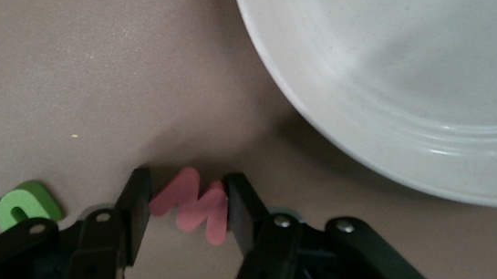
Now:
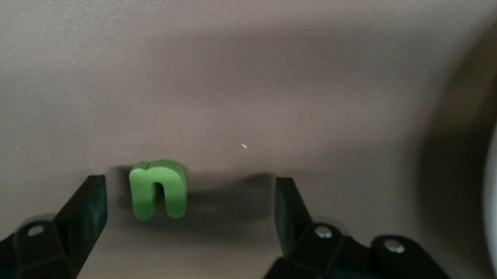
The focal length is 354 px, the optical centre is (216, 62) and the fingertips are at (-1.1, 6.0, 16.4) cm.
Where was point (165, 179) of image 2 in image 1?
[21, 202]
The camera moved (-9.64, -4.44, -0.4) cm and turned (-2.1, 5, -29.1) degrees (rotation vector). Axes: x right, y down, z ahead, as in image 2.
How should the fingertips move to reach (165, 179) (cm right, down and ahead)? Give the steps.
In image 1: (21, 202)
Lens distortion: small
Corrected for the turn = (21, 202) rotated by (2.1, -5, 29.1) degrees = (-62, 70)
Disparity in x = -62 − 165 = -227 px
Pixels from centre = -62 − 216 = -278 px
Depth = (focal length × move right − pixels from centre × move ahead) ÷ disparity = (354 × (-9.64) − (-278) × (-0.4)) ÷ (-227) = (-3412.56 − 111.2) ÷ (-227) = -3523.76 ÷ (-227) = 15.5 cm
Right of the camera = (x − centre x) × depth ÷ focal length = (165 − 216) × 15.5 ÷ 354 = -2.2 cm
Down from the camera = (y − centre y) × depth ÷ focal length = (179 − 62) × 15.5 ÷ 354 = 5.1 cm
Offset = (right, down, depth) − fingertips = (-2.2, 5.1, 15.5) − (-1.1, 6.0, 16.4) = (-1.1, -0.9, -0.9) cm
Between the fingers? yes
